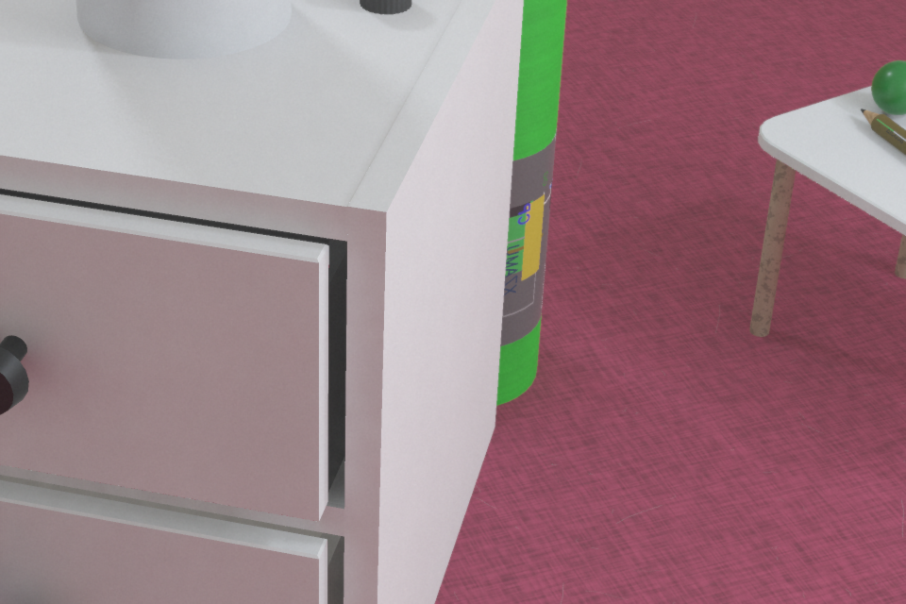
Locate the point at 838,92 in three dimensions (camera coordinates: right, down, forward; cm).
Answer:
(29.0, -15.8, 135.3)

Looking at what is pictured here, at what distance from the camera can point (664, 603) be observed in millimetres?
871

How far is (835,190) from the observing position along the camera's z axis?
3.160 ft

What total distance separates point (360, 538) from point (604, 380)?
354 millimetres

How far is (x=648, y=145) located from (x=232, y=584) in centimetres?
64.2

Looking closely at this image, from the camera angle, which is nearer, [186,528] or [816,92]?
[186,528]

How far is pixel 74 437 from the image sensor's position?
0.686 m

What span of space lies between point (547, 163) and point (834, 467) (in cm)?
22.6

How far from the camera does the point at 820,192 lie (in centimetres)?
122.1

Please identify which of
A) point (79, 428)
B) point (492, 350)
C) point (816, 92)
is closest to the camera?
point (79, 428)

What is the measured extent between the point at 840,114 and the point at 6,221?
1.805 feet

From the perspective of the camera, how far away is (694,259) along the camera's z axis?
114.1cm

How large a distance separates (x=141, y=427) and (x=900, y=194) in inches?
18.15

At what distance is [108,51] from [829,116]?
47.0 cm

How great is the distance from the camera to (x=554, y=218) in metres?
1.177

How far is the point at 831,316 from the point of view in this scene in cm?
109.2

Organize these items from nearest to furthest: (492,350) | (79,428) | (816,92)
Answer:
(79,428) < (492,350) < (816,92)

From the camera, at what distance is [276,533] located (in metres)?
0.701

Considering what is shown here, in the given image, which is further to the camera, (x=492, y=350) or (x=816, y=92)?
(x=816, y=92)

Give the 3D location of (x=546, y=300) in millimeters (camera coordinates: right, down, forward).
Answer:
(57, -1, 1094)

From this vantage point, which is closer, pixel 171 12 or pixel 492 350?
pixel 171 12

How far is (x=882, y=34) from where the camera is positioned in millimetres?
1444

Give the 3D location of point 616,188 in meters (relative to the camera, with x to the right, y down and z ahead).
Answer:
(0.111, -0.077, 1.214)
